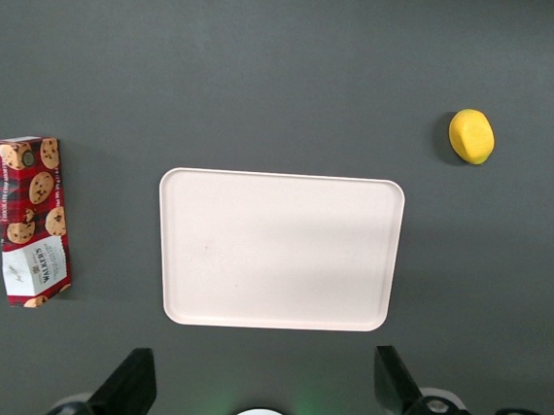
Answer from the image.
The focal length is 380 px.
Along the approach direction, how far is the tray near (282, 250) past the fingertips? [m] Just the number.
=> 0.386
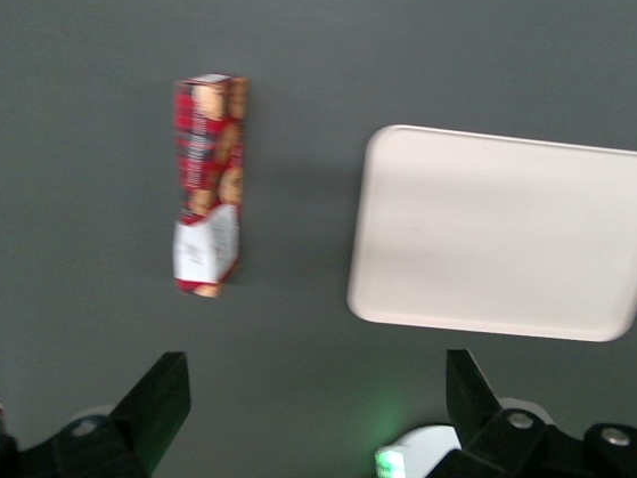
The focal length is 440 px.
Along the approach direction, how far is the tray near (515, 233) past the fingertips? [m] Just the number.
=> 0.338
